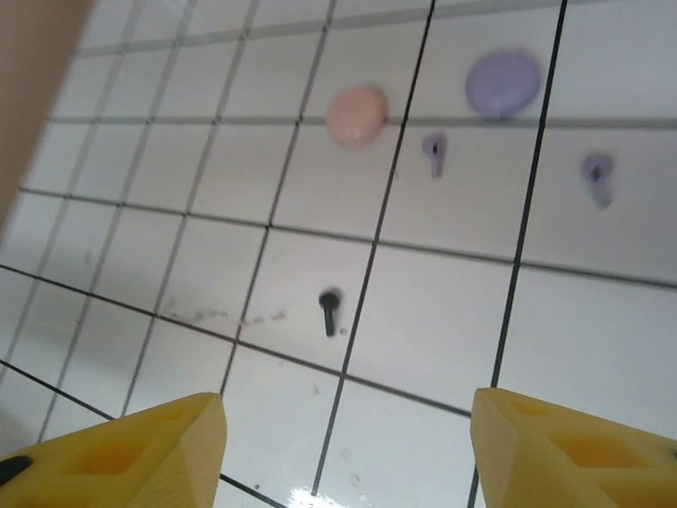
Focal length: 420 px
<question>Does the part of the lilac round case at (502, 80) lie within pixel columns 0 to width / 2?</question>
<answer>no</answer>
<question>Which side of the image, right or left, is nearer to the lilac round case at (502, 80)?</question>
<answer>right</answer>
